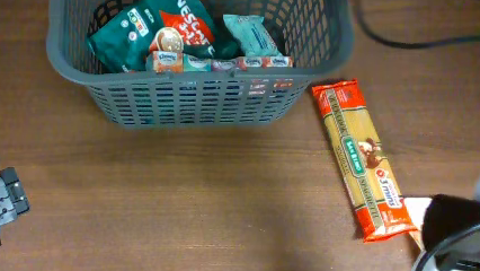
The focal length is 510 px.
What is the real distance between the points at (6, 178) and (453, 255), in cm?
56.1
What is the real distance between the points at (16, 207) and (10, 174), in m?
0.05
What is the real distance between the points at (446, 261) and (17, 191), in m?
0.54
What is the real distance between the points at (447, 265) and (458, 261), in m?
0.01
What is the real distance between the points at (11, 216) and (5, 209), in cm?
1.3
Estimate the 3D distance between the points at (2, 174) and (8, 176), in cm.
0.8
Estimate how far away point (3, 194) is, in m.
0.70
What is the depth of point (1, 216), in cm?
69.9
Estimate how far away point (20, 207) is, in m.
0.73
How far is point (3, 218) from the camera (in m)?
0.70
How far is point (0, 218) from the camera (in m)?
0.70
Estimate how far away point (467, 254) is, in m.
0.51
